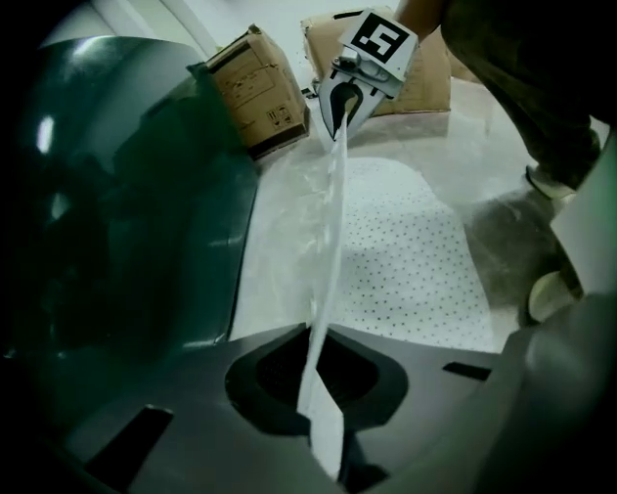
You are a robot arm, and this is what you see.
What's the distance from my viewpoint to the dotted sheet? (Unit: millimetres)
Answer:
about 219 millimeters
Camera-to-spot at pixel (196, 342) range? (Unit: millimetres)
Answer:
about 196 millimeters
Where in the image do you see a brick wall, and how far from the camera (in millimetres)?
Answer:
I can't find the brick wall in this picture.
